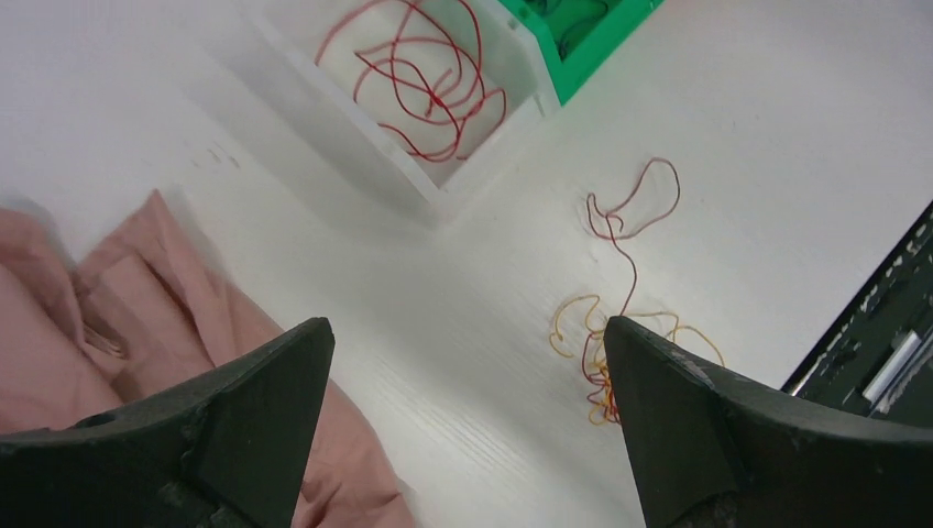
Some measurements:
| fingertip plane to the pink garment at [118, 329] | 0.10 m |
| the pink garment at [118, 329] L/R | left |
